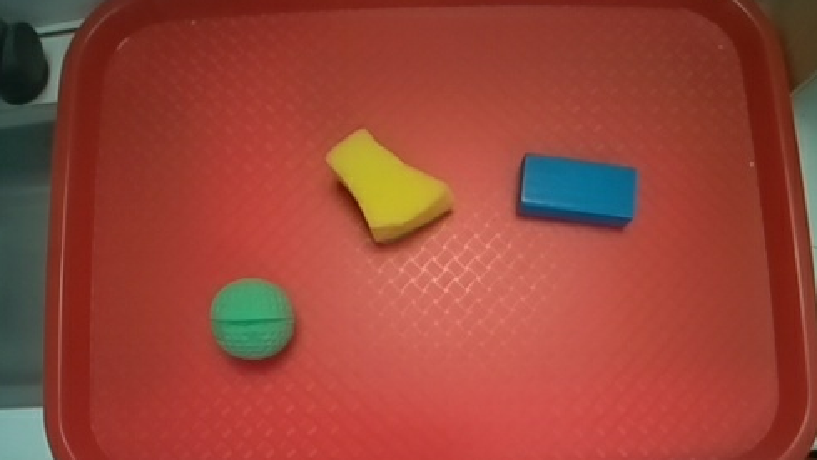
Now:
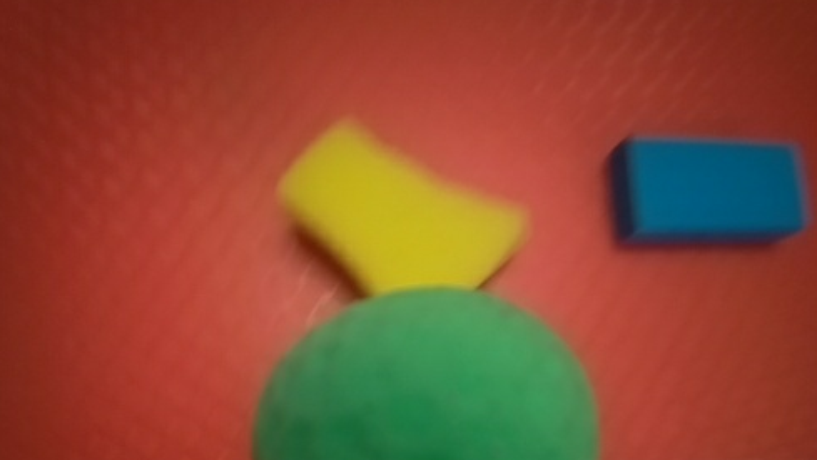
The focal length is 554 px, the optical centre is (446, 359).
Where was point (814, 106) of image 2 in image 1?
[678, 146]
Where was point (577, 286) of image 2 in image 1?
[487, 236]
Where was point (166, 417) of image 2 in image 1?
[253, 267]
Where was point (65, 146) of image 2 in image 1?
[228, 123]
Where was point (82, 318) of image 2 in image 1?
[222, 211]
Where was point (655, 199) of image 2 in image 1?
[533, 189]
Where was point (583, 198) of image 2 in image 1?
[501, 186]
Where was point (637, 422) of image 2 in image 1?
[510, 319]
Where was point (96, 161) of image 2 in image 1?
[242, 133]
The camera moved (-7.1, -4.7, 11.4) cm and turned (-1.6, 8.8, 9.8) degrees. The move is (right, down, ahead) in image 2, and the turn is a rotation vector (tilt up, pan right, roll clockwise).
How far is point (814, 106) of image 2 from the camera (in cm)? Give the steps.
Match in image 1: (678, 146)
Lens distortion: too large to triangulate
Depth ≈ 18.0 cm
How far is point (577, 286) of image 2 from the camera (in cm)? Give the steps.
Match in image 1: (487, 236)
Lens distortion: small
Corrected for the turn = (487, 236) rotated by (1.6, -8.8, -9.8) degrees = (379, 221)
Shift in x = 379 - 577 = -198 px
Pixels from centre = 379 - 446 = -67 px
Depth = (focal length * move right - pixels from centre * move ahead) / shift = (554 * (-7.1) - (-67) * 11.4) / (-198) = (-3933.4 - (-763.8)) / (-198) = -3169.6 / (-198) = 16.0 cm
